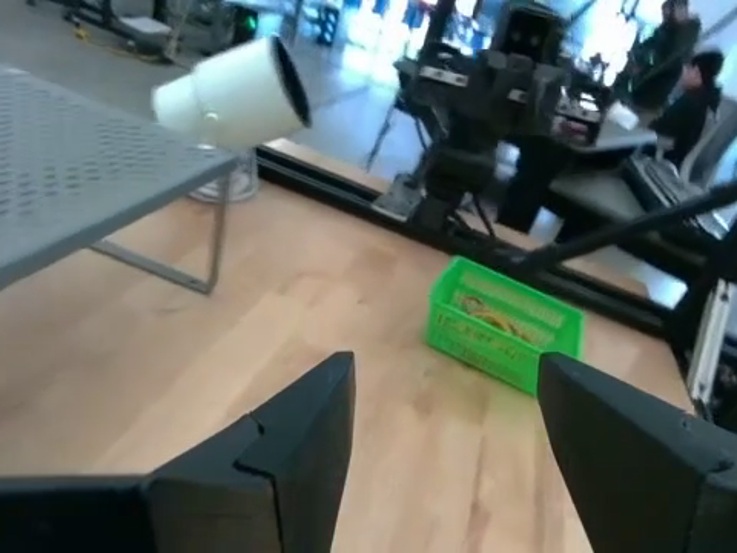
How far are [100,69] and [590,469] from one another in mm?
4180

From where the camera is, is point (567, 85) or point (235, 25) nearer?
point (567, 85)

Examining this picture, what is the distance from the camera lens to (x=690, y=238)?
80.7cm

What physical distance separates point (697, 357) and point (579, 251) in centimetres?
20.0

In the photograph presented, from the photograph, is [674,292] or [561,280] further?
[674,292]

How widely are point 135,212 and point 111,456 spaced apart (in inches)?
5.95

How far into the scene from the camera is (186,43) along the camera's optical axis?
4.49 m

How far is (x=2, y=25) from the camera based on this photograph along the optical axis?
12.189 ft

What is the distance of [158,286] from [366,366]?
0.20 m

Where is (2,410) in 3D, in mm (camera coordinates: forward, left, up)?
(324, 228, -84)

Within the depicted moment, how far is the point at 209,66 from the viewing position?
56.0 centimetres

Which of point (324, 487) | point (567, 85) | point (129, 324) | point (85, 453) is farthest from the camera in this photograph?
point (567, 85)

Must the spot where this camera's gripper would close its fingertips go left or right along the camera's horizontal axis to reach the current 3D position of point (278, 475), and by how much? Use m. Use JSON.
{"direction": "left", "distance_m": 0.029}

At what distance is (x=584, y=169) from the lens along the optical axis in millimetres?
1025

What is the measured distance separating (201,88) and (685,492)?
23.13 inches

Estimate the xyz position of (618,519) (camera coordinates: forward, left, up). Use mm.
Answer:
(72, -38, -37)

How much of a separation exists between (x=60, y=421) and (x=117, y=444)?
4.0 cm

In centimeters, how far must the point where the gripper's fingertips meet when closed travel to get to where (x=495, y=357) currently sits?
37.4

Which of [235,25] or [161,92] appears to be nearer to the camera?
[161,92]

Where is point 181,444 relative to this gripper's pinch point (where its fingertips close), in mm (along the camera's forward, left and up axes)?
(226, 140, -91)

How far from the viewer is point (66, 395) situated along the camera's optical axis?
344 mm

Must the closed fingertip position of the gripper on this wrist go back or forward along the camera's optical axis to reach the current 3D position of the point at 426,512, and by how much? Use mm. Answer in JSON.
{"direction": "forward", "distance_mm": 226}

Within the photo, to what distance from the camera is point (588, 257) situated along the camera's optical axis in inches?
31.73

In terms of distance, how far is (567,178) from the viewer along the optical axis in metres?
0.96

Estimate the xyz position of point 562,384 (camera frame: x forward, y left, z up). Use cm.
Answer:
(9.0, -3.6, -2.0)

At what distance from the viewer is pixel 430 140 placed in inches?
24.96

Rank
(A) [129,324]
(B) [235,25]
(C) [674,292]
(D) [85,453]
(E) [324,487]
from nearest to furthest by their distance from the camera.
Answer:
(E) [324,487] → (D) [85,453] → (A) [129,324] → (C) [674,292] → (B) [235,25]
